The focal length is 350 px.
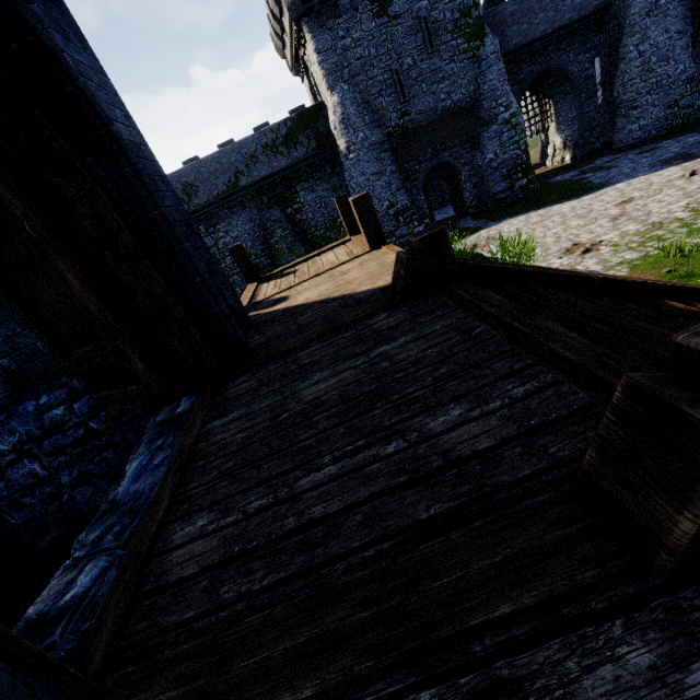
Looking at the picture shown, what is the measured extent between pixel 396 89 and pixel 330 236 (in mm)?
10025

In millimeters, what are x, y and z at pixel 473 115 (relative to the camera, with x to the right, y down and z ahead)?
(7586, -14464, 21578)

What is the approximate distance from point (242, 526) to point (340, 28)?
1015 inches

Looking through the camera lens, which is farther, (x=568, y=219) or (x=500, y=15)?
(x=500, y=15)

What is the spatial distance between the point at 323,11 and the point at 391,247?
21.4 meters

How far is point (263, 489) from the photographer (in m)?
2.11

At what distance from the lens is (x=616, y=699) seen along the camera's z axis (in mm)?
894

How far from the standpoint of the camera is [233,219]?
25.4 meters

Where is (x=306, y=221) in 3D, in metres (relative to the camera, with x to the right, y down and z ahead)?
(-3.22, -9.59, 26.12)

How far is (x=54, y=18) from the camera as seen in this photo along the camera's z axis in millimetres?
3422

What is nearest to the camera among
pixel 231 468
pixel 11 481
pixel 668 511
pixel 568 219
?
pixel 668 511

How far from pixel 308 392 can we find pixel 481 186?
84.0 feet

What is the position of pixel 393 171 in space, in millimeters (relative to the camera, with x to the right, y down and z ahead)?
(2754, -11400, 22312)

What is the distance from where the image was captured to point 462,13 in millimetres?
19984

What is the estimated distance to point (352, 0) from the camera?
62.3 ft

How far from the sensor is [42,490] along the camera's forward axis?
4.59 meters

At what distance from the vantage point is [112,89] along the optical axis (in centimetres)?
408

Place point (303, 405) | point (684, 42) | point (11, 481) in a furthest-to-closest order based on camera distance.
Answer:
point (684, 42), point (11, 481), point (303, 405)

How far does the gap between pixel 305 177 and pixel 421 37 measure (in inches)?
409

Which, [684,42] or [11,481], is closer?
[11,481]

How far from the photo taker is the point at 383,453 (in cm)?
197

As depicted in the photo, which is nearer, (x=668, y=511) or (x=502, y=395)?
(x=668, y=511)

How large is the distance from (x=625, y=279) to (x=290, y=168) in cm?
2452
